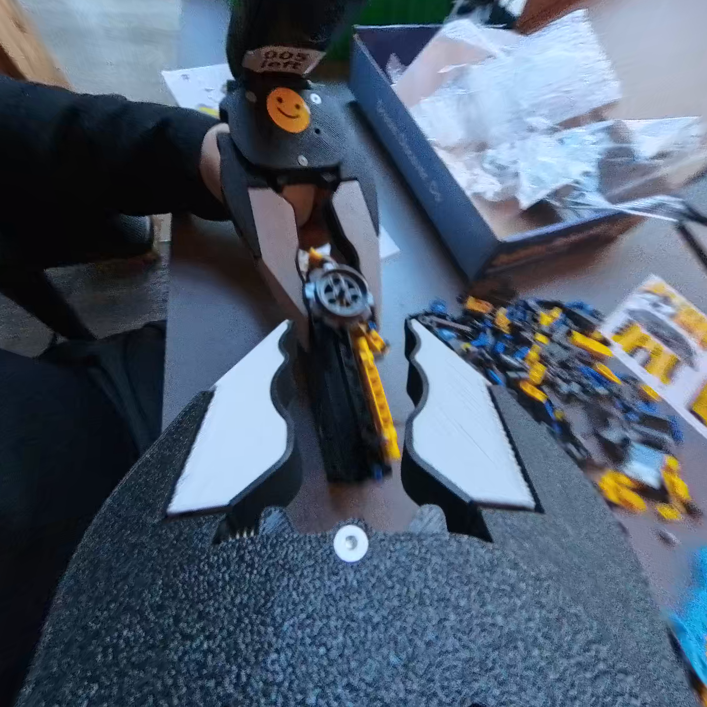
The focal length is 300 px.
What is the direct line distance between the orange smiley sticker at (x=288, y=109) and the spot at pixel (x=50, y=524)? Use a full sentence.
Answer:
The direct distance between the orange smiley sticker at (x=288, y=109) and the spot at pixel (x=50, y=524) works out to 0.327 meters.
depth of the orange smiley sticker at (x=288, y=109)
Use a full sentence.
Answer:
Seen from the camera, the orange smiley sticker at (x=288, y=109) lies at a depth of 0.178 meters.
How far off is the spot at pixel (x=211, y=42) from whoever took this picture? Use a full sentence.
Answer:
The z-distance from the camera to the spot at pixel (x=211, y=42) is 0.415 meters.
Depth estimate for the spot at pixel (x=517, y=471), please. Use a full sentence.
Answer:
The camera is separated from the spot at pixel (x=517, y=471) by 0.068 meters.
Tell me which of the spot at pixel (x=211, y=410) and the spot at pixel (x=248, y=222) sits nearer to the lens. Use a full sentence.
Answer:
Of the spot at pixel (x=211, y=410) and the spot at pixel (x=248, y=222), the camera is closer to the spot at pixel (x=211, y=410).
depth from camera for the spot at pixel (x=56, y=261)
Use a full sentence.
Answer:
The depth of the spot at pixel (x=56, y=261) is 0.300 meters.
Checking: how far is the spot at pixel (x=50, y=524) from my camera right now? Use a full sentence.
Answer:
The spot at pixel (x=50, y=524) lies at roughly 0.216 meters from the camera.
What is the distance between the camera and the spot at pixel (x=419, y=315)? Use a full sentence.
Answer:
The spot at pixel (x=419, y=315) has a depth from the camera of 0.278 meters.
